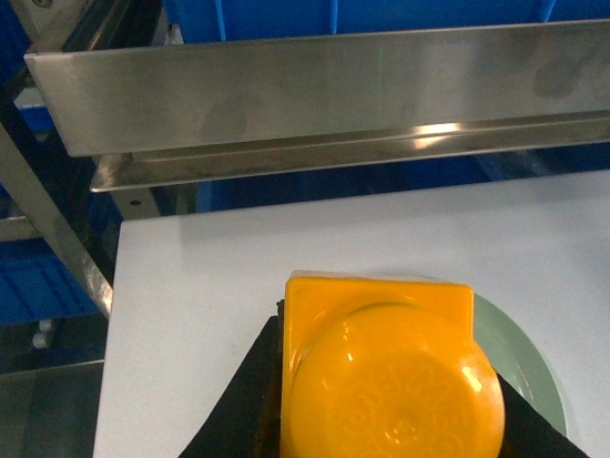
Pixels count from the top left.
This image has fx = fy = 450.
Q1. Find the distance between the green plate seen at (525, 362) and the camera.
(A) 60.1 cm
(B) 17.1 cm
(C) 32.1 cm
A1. (C) 32.1 cm

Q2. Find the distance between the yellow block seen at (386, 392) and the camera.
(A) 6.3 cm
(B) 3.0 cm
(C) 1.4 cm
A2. (A) 6.3 cm

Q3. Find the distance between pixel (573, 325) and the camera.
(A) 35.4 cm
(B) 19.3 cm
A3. (A) 35.4 cm

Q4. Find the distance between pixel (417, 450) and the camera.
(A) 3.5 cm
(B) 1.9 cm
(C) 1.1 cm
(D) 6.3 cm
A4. (D) 6.3 cm

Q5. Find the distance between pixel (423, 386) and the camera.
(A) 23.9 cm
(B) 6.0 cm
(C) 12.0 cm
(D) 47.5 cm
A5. (B) 6.0 cm

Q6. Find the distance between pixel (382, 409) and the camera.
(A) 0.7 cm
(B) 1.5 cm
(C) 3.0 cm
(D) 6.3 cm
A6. (D) 6.3 cm

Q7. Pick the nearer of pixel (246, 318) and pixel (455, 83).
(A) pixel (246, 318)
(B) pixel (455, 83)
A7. (B) pixel (455, 83)

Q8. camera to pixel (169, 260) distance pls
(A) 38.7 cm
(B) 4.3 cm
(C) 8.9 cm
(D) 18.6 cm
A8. (A) 38.7 cm

